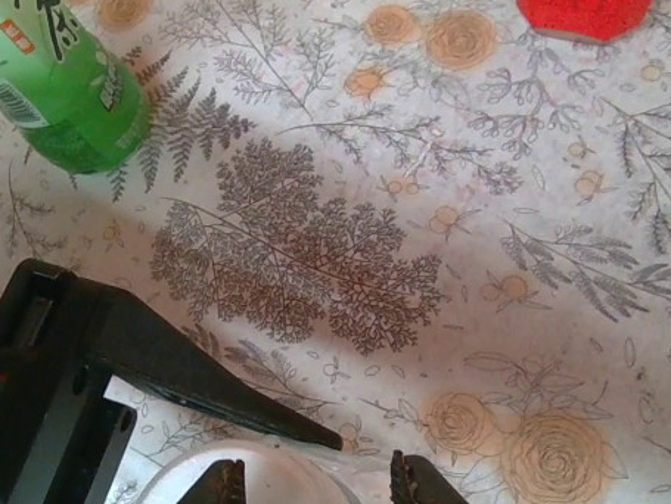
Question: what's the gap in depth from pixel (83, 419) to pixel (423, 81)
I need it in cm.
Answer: 15.2 cm

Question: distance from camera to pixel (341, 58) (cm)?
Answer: 33.1 cm

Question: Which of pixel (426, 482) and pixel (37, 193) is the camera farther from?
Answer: pixel (37, 193)

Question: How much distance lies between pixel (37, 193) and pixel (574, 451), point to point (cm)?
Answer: 31.5 cm

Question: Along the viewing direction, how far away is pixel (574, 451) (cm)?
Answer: 23.8 cm

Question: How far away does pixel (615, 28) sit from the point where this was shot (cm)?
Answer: 29.1 cm

